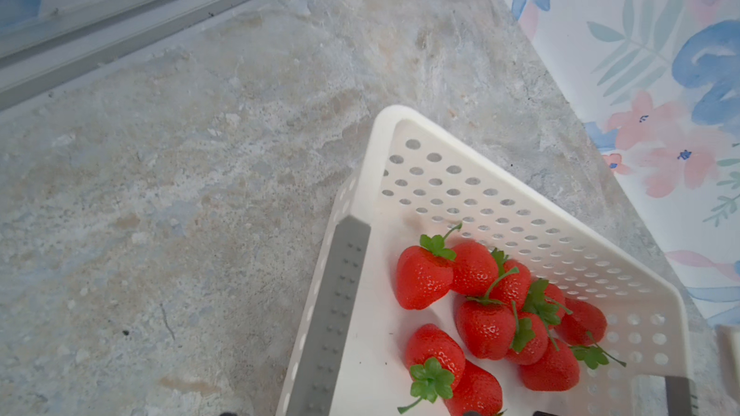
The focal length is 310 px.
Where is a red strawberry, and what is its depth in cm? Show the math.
Location: (552, 374)
Opposite edges: (532, 389), (573, 353)
Apparent span = sqrt((573 - 532)^2 + (389 - 353)^2) = 55 px
Real span ≈ 4.1 cm
Depth = focal length * real span / apparent span = 310 * 4.1 / 55 = 23.1 cm
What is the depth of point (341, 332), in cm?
11.5
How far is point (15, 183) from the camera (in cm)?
14.9
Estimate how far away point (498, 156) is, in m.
0.318
